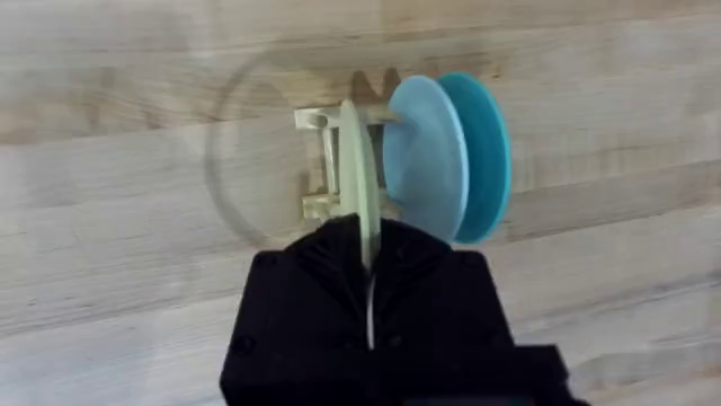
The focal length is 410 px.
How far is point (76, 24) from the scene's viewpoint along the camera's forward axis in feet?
0.91

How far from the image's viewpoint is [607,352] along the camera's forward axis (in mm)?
421

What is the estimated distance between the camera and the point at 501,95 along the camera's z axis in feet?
1.14

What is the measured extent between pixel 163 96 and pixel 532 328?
0.38m

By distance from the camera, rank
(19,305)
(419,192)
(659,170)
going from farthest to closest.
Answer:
1. (659,170)
2. (19,305)
3. (419,192)

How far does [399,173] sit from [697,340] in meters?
0.40

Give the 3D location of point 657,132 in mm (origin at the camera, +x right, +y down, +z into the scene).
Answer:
(274, -61, 386)

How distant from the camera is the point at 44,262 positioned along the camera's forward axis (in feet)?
0.98

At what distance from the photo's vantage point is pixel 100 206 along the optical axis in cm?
30.0

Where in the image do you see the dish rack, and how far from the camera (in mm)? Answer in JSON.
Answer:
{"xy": [330, 164], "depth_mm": 321}

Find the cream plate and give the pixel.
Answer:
(359, 179)

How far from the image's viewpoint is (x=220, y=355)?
338 millimetres

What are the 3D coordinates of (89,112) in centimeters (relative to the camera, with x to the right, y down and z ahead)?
(-19.3, -5.9, 28.8)

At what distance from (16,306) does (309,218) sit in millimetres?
221

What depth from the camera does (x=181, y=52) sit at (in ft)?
0.96

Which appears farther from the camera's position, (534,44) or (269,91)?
(534,44)

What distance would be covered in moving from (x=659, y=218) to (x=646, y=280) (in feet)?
0.21

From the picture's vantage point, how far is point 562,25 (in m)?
0.35

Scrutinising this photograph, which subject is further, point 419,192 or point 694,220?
point 694,220
